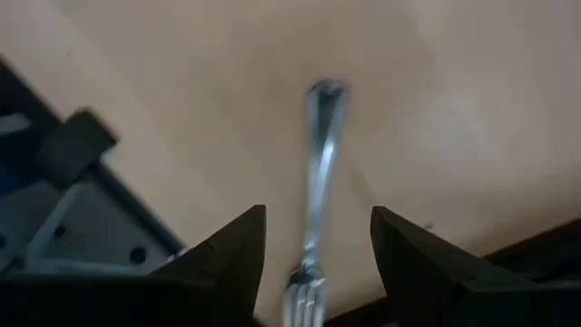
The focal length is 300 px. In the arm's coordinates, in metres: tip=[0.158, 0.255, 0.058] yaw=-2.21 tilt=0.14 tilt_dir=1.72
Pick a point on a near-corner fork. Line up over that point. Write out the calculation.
Near-corner fork: at (313, 192)
Spot straight below the gripper: (320, 151)
Offset right in the picture ≈ -0.002 m
Offset up in the picture ≈ -0.026 m
Picture right, in the arm's axes = (cos(yaw), sin(yaw)) = (cos(-2.21), sin(-2.21)) = (-0.597, -0.803)
Picture up, in the arm's axes = (-sin(yaw), cos(yaw)) = (0.803, -0.597)
Move = offset right · picture right + offset up · picture up = -0.002 · (-0.597, -0.803) + (-0.026) · (0.803, -0.597) = (-0.020, 0.017) m
Target = tip + move = (0.158, 0.255) + (-0.020, 0.017) = (0.138, 0.272) m
Distance to move = √((-0.020)² + 0.017²) = 0.026 m
Already lined up (within 0.02 m)? 0.026 ≥ 0.02, so no
